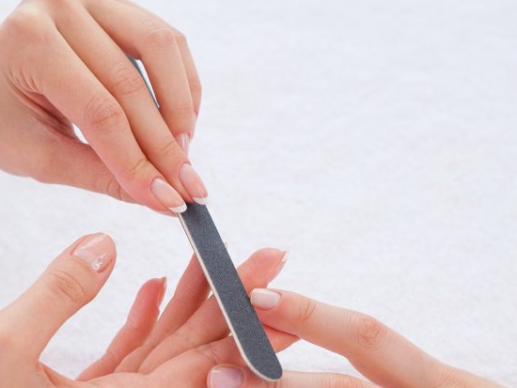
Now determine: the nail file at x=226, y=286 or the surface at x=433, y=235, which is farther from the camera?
The surface at x=433, y=235.
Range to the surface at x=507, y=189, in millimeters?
677 millimeters.
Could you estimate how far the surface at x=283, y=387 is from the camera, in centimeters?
52.3 centimeters.
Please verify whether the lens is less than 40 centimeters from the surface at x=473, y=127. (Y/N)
N.
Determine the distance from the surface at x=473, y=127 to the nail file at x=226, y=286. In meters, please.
0.240 meters.
